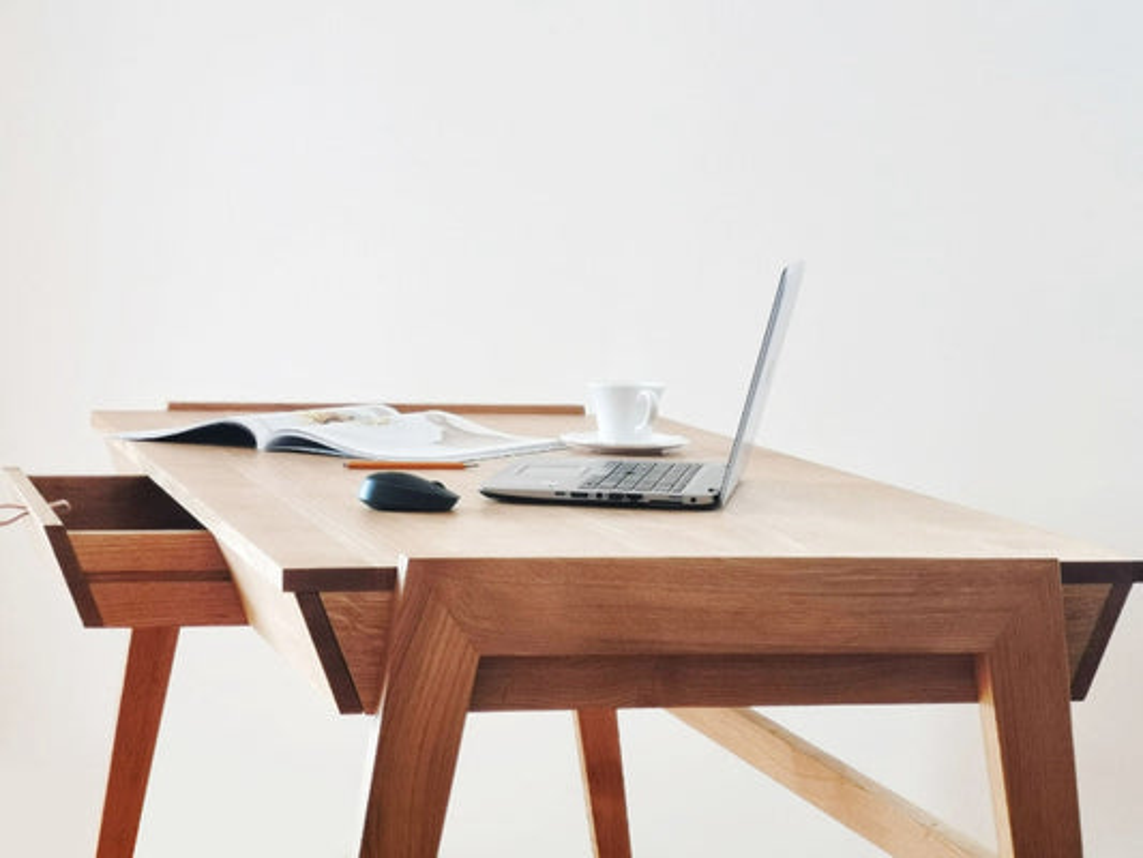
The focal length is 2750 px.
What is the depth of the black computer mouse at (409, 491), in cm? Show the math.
Opposite edges: (359, 492), (458, 495)
Real size across the line of sight ~ 8.9 cm
Size in the image = sqrt((458 - 359)**2 + (495 - 492)**2) = 99 px
Depth = focal length * real size / size in the image = 2750 * 8.9 / 99 = 247.2 cm
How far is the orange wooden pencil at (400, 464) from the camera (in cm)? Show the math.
Opposite edges: (344, 464), (472, 464)
Real size across the line of sight ~ 13.5 cm
Size in the image = 472 - 344 = 128 px
Depth = focal length * real size / size in the image = 2750 * 13.5 / 128 = 290.0 cm
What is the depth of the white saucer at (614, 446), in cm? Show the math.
Opposite edges: (560, 441), (687, 442)
Real size across the line of sight ~ 14.4 cm
Size in the image = sqrt((687 - 560)**2 + (442 - 441)**2) = 127 px
Depth = focal length * real size / size in the image = 2750 * 14.4 / 127 = 311.8 cm
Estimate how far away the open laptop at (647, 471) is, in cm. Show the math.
Opposite edges: (484, 496), (803, 269)
Real size across the line of sight ~ 37.1 cm
Size in the image = sqrt((803 - 484)**2 + (496 - 269)**2) = 392 px
Depth = focal length * real size / size in the image = 2750 * 37.1 / 392 = 260.3 cm
